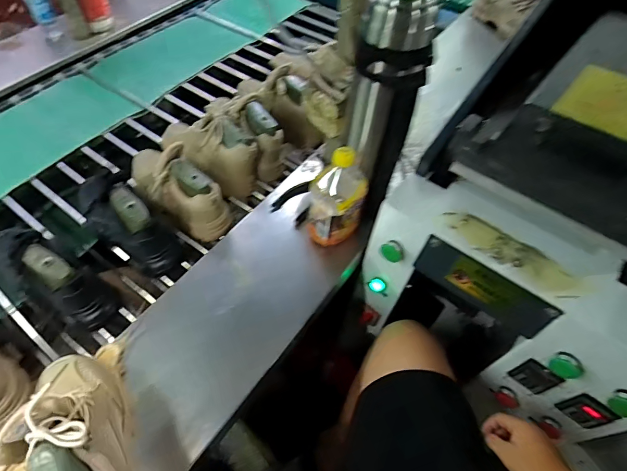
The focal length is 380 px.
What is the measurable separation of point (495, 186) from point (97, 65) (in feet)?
4.26

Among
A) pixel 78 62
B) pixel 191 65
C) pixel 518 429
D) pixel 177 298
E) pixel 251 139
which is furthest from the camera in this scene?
pixel 191 65

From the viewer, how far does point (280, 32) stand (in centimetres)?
149.8

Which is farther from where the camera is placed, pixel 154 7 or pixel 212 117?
pixel 154 7

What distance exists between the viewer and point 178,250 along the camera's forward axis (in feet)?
2.42

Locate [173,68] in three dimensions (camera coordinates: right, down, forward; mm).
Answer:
(-508, -600, 1358)

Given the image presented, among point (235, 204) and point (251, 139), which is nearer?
point (251, 139)

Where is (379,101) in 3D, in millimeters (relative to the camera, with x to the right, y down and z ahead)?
(107, -220, 649)

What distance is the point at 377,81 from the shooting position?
0.63 meters

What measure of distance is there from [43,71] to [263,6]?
3.012 ft

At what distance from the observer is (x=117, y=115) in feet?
3.52

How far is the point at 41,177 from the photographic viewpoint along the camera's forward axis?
3.005 ft

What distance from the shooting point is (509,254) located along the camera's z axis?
24.07 inches

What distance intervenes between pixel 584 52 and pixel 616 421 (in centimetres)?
58.9

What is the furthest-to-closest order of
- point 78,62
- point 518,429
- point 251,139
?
point 78,62, point 251,139, point 518,429

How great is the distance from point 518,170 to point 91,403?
0.67 meters

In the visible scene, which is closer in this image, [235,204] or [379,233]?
[379,233]

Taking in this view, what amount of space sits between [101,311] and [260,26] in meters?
1.32

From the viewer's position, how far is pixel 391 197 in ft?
2.15

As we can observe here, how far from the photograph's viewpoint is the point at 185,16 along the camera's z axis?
1.52m

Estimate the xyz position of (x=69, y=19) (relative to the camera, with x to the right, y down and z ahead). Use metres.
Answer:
(-0.796, -0.701, 1.204)

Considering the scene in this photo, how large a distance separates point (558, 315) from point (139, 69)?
139.0cm

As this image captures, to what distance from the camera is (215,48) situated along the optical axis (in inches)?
57.75
